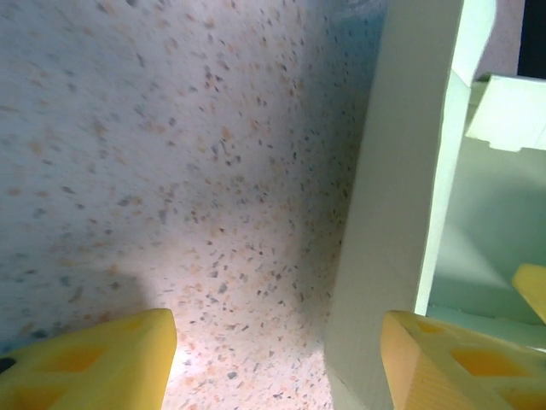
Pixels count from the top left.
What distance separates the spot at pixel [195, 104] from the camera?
Approx. 4.0 in

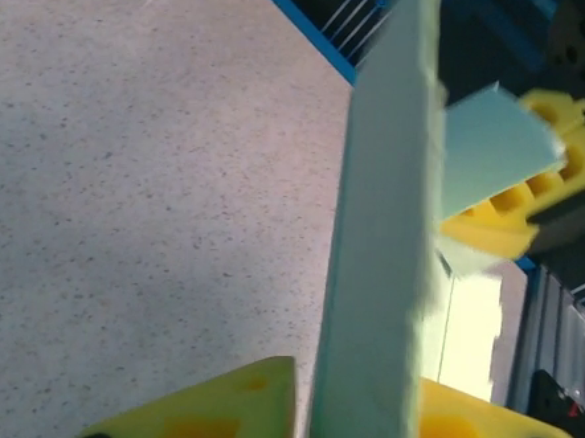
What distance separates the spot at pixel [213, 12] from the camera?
Approx. 23.4 in

